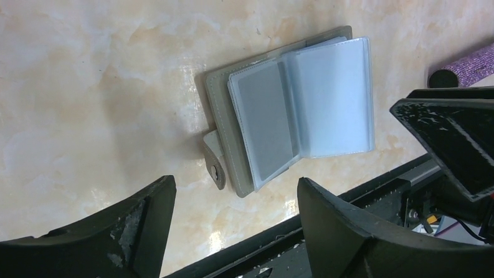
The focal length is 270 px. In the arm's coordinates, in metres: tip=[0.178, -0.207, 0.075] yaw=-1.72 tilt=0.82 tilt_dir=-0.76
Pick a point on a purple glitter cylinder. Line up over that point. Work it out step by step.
Purple glitter cylinder: pixel (469, 70)
Where the gripper would land: (189, 159)
Error right in the image: about 0.361 m
Error up in the image: about 0.076 m
Image right, in the arm's axes = (cos(yaw), sin(yaw)) = (cos(-1.72), sin(-1.72)) = (-0.149, -0.989)
Image up, in the arm's axes = (-sin(yaw), cos(yaw)) = (0.989, -0.149)
Move = error right * image right + error up * image up = 0.361 * (-0.149, -0.989) + 0.076 * (0.989, -0.149) = (0.021, -0.368) m
New position = tip + move = (0.178, -0.207) + (0.021, -0.368) = (0.199, -0.575) m
Length of the move = sqrt(0.021^2 + (-0.368)^2) = 0.369 m
Lined up to begin with (within 0.02 m)? 0.369 >= 0.02, so no
